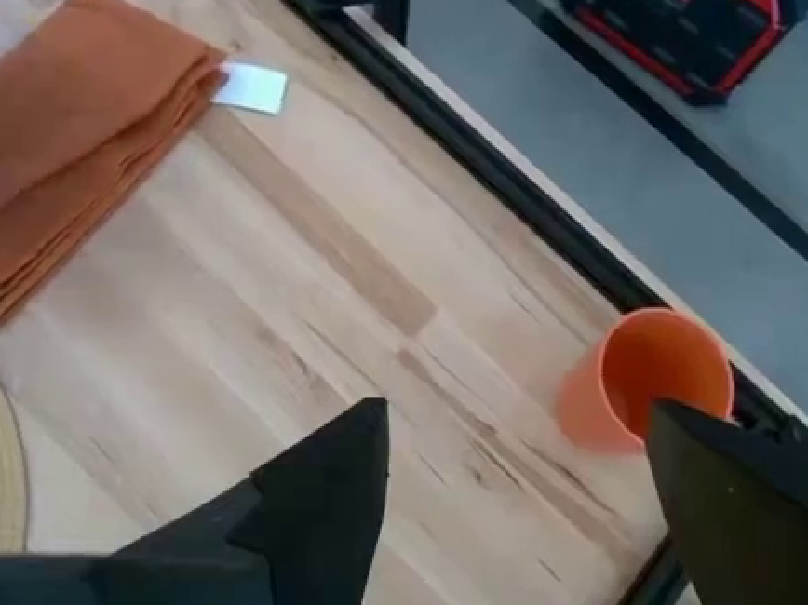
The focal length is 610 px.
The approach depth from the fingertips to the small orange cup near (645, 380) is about 25.5 cm.
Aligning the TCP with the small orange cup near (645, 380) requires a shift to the right.
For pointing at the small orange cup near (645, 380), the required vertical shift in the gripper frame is down.
